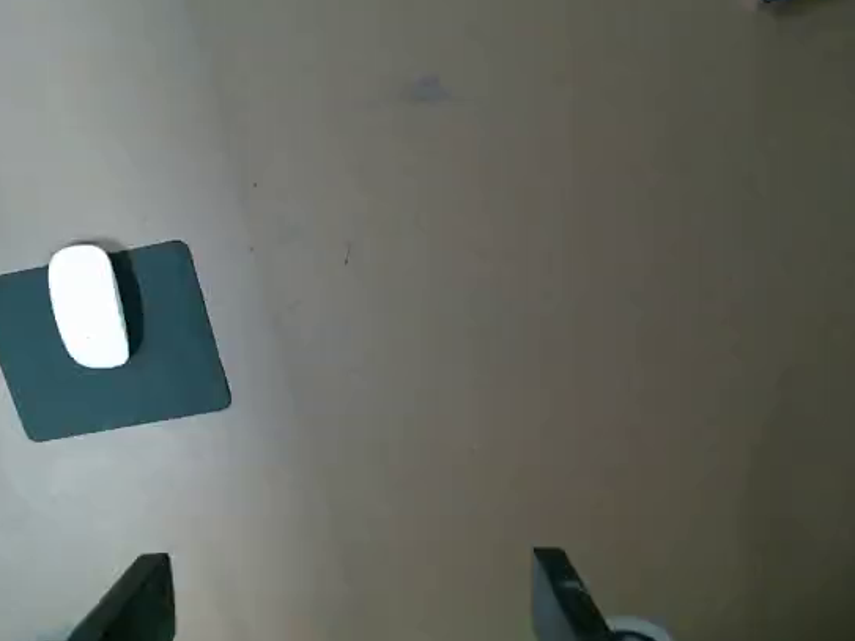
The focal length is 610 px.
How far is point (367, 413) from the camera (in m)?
0.582
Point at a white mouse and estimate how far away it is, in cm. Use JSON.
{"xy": [85, 303], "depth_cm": 53.4}
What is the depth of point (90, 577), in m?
0.637
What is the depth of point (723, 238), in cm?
53.3
